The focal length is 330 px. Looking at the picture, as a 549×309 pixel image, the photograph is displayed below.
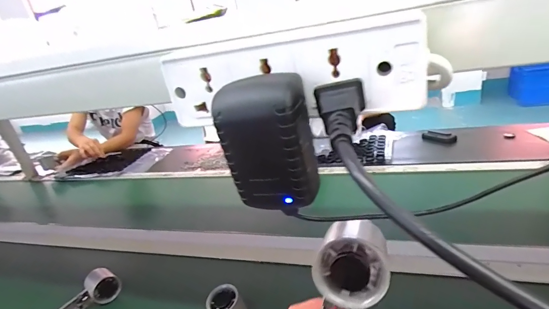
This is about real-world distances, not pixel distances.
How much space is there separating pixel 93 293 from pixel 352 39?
0.711 metres

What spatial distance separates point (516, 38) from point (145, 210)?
156.9 cm

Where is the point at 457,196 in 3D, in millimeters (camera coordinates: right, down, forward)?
(513, 117, 913)

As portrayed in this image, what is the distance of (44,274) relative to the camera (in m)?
1.027

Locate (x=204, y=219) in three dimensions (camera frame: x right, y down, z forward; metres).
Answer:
(-0.197, 0.183, 0.928)

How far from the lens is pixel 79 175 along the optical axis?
1281 mm

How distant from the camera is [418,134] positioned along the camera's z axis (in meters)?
1.120

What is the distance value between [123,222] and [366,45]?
5.098 ft

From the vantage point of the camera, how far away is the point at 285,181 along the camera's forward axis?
0.623 ft

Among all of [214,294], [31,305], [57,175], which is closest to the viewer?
[214,294]

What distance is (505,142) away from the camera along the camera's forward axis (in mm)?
1006

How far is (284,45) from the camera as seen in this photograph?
0.193 metres

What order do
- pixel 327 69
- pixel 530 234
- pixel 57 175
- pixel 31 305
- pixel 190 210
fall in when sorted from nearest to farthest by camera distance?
pixel 327 69, pixel 530 234, pixel 31 305, pixel 57 175, pixel 190 210

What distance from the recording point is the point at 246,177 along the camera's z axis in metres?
0.197

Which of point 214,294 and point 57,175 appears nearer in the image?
point 214,294

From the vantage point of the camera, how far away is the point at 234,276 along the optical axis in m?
0.780

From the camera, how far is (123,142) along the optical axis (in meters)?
1.592

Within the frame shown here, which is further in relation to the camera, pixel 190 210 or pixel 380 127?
pixel 190 210

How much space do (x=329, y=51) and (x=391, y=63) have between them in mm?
34

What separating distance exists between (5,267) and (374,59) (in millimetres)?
1229

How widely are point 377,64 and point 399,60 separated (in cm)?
1.1

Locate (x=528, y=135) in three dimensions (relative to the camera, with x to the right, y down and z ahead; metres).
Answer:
(0.780, -0.059, 1.002)

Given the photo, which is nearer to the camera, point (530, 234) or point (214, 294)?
point (214, 294)
